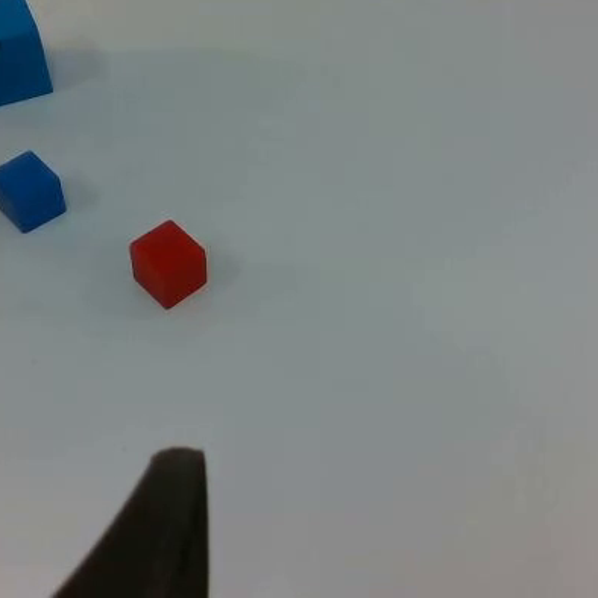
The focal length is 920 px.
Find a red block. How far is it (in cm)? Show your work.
Pixel: (167, 257)
Opposite edges: (148, 233), (189, 293)
Apparent size = sqrt((189 - 148)^2 + (293 - 233)^2) = 73 px
Physical size: about 3.8 cm
Depth = focal length * physical size / apparent size = 920 * 3.8 / 73 = 47.9 cm
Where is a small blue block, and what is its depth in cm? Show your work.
Pixel: (26, 187)
Opposite edges: (11, 161), (45, 222)
Apparent size = sqrt((45 - 11)^2 + (222 - 161)^2) = 70 px
Physical size: about 3.9 cm
Depth = focal length * physical size / apparent size = 920 * 3.9 / 70 = 51.3 cm
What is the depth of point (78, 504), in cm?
41.8
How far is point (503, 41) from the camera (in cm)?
62.5
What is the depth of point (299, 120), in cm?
58.1
